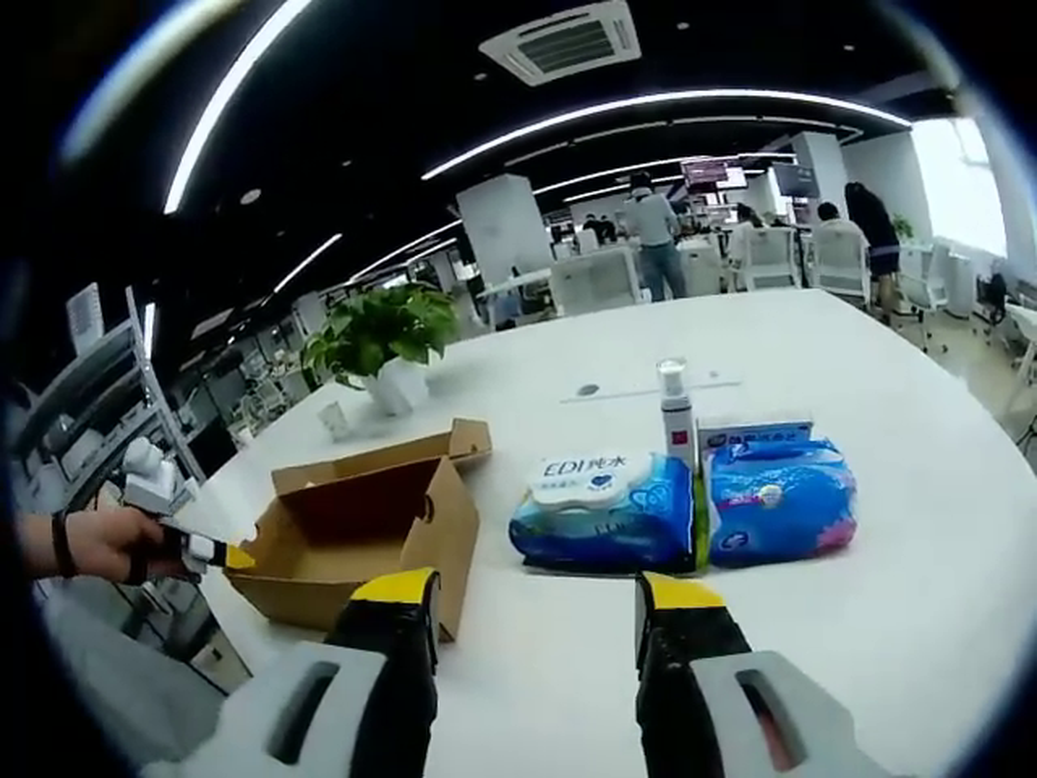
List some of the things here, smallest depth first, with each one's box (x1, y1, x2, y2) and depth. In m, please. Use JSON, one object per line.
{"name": "blue wet wipes pack", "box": [706, 439, 857, 566], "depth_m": 0.194}
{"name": "blue wet wipes pack", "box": [509, 452, 692, 572], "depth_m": 0.240}
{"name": "brown cardboard box", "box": [227, 420, 491, 640], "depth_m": 0.397}
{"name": "green potted plant", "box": [303, 284, 457, 415], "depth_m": 0.653}
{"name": "white cup", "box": [318, 402, 350, 442], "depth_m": 0.742}
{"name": "white office chair", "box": [549, 246, 642, 316], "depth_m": 1.768}
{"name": "white office chair", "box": [739, 229, 800, 292], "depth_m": 1.959}
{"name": "white office chair", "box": [254, 378, 290, 420], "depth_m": 4.111}

